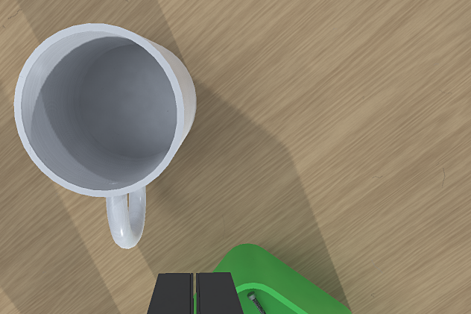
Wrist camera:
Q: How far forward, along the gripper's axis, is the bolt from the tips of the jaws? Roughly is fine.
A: about 113 mm
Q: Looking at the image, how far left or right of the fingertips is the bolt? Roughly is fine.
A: right: 38 mm
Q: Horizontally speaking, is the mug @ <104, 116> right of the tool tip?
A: no
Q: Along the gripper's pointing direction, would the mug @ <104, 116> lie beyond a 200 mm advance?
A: no
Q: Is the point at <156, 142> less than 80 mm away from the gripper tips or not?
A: no
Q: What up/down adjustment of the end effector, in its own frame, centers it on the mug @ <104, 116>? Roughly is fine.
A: up: 4 mm
